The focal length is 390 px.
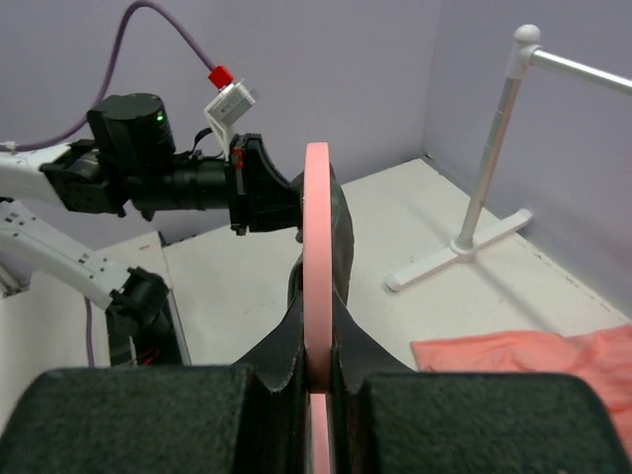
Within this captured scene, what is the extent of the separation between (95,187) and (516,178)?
788mm

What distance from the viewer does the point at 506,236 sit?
82.0 cm

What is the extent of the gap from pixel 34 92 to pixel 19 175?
0.313 m

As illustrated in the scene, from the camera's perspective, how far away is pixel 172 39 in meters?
0.675

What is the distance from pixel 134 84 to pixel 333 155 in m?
0.473

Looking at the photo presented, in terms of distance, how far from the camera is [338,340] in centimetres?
9.8

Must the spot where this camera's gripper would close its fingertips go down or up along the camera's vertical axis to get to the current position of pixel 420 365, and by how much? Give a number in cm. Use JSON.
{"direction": "down", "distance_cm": 17.7}

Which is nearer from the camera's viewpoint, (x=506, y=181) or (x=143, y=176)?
(x=143, y=176)

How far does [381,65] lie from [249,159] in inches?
25.00

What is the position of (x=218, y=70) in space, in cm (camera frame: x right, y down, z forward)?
(-10.4, -17.0, 38.1)

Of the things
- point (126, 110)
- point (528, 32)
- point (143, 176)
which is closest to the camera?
point (126, 110)

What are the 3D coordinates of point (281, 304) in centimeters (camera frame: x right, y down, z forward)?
(-7.9, 11.6, 73.4)

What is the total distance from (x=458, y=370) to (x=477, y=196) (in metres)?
0.297

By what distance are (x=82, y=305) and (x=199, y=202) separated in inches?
20.23

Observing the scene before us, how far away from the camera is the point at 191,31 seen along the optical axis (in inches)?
26.77

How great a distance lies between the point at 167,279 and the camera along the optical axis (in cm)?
79.2

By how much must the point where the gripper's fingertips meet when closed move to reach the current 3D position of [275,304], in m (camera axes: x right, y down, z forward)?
(-0.091, 0.098, 0.585)

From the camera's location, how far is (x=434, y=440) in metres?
0.030

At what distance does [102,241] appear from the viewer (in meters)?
0.850

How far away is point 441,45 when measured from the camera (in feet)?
2.953

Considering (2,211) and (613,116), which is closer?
(2,211)

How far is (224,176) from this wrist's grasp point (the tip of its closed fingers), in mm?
274

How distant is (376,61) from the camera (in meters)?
0.880

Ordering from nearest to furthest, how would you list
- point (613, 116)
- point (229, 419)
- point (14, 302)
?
point (229, 419) → point (613, 116) → point (14, 302)

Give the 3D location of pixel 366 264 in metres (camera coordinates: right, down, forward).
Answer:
(0.088, 0.043, 0.794)

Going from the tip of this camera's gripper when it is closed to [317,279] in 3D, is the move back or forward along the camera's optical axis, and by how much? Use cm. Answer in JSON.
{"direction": "back", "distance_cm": 4.9}

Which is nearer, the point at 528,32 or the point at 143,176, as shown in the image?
the point at 143,176
